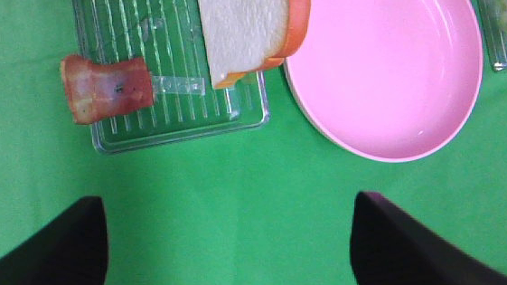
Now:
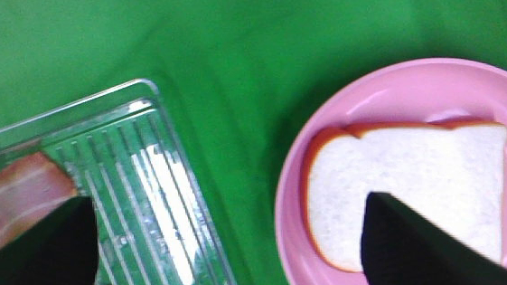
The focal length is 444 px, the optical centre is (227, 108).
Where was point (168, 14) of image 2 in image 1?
out of view
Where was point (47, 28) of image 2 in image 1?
out of view
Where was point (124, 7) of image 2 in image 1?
out of view
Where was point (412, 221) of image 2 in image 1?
on the gripper
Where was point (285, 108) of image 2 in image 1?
out of view
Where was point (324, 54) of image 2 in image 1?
out of view
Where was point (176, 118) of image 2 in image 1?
out of view
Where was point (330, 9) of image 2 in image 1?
out of view
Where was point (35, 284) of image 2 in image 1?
on the gripper
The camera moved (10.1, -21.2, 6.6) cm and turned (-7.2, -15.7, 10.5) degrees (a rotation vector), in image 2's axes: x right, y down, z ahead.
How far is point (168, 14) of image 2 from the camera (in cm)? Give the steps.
In image 1: out of view, so can't triangulate
Estimated depth ≈ 30.9 cm
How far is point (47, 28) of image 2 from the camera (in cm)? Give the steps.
In image 1: out of view, so can't triangulate
Estimated depth ≈ 30.7 cm
